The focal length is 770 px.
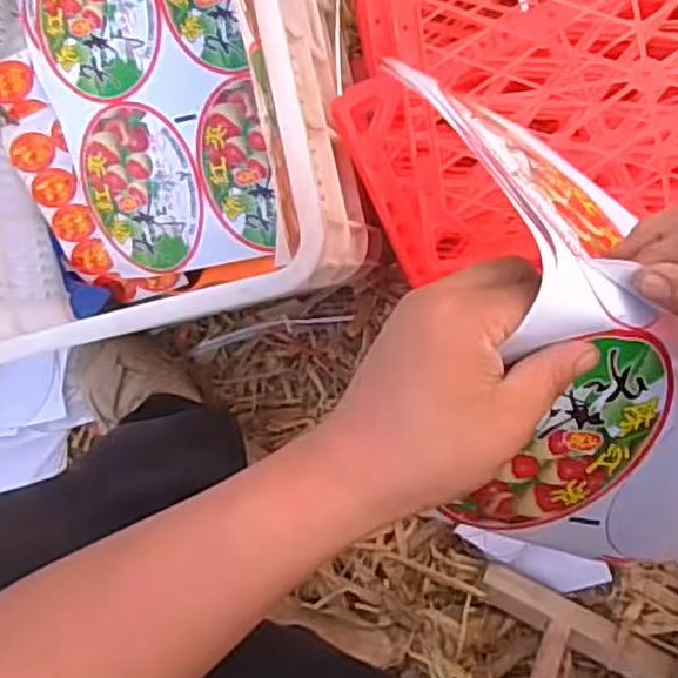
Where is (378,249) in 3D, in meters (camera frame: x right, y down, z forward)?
(0.044, -0.097, 0.810)

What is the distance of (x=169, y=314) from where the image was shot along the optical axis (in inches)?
22.94

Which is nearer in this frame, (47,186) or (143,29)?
(143,29)

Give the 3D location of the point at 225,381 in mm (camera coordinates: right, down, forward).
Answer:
(-125, 43, 872)

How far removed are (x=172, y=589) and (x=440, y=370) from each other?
0.14m

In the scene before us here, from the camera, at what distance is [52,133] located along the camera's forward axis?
72.5 centimetres

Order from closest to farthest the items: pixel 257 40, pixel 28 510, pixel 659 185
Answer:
pixel 28 510, pixel 257 40, pixel 659 185

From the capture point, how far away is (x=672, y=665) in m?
0.75

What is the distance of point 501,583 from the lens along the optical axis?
808 mm

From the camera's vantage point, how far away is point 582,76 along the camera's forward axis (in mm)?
639

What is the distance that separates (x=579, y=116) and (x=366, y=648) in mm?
529

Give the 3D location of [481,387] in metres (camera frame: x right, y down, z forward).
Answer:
(0.059, 0.019, 0.320)

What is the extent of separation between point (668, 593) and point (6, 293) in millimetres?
704

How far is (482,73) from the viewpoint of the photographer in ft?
2.11

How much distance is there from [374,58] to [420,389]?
55.7 cm

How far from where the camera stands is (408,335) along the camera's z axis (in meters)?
0.33

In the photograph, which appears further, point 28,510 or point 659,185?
point 659,185

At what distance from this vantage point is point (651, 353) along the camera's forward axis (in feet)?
1.21

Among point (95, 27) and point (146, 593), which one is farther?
point (95, 27)

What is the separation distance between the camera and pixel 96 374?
84.8 cm

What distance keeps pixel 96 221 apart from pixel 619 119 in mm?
496

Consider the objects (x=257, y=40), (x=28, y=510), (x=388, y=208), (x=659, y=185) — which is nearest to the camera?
(x=28, y=510)

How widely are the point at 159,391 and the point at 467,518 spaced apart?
0.47 meters
